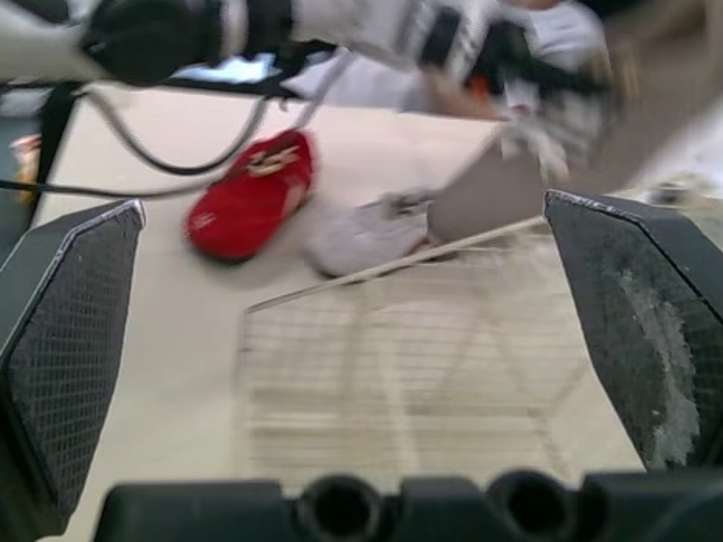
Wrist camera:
Do you know how wide the red fabric shoe is? Use millimeters.
68 mm.
Range to the red fabric shoe? Use millimeters.
505 mm.
